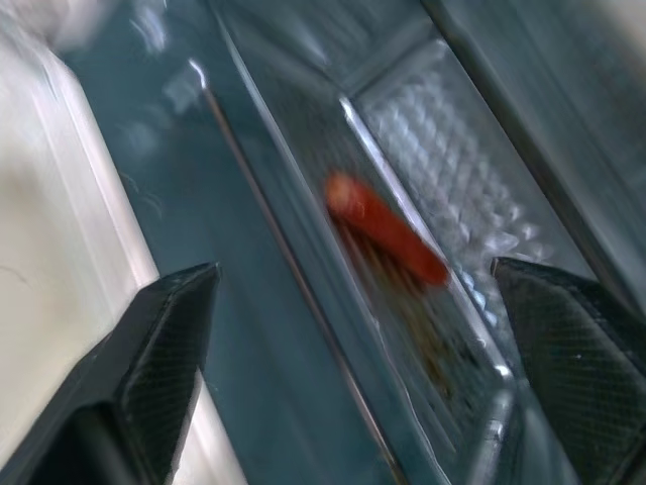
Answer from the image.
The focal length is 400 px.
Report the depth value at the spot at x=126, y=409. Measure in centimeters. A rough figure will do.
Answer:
I'd say 6 cm.
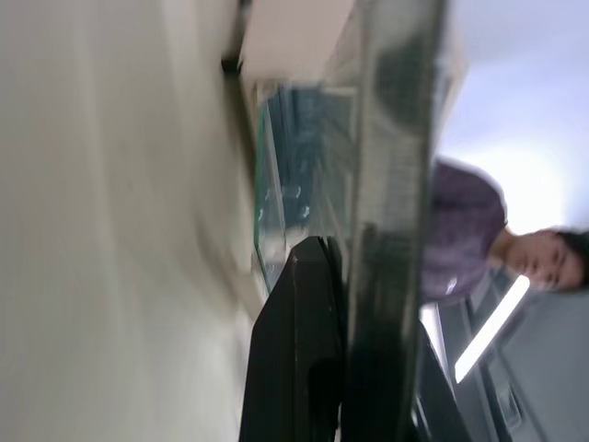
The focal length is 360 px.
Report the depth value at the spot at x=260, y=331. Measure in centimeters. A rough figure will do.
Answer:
I'd say 6 cm.
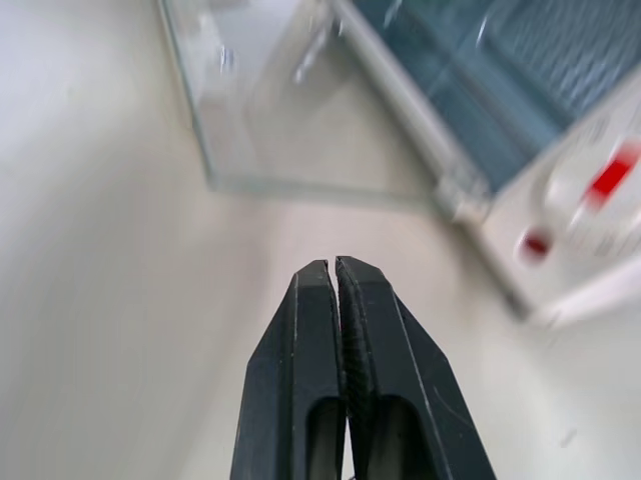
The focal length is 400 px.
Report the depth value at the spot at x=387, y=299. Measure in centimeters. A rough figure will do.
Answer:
I'd say 7 cm.
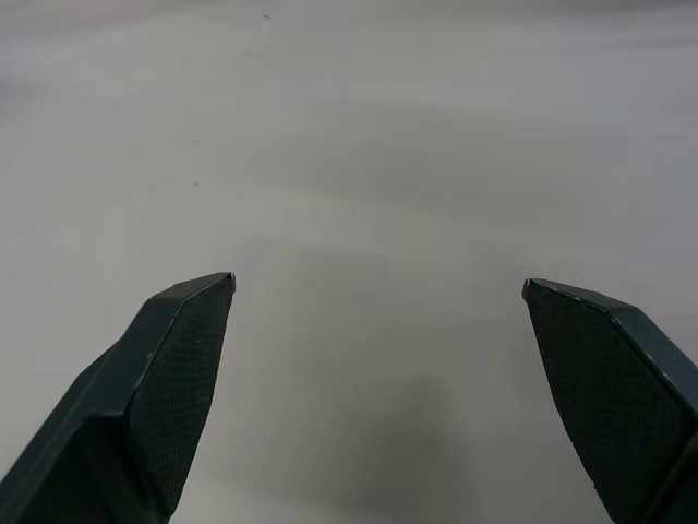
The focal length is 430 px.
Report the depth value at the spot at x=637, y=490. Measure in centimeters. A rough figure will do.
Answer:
I'd say 6 cm.
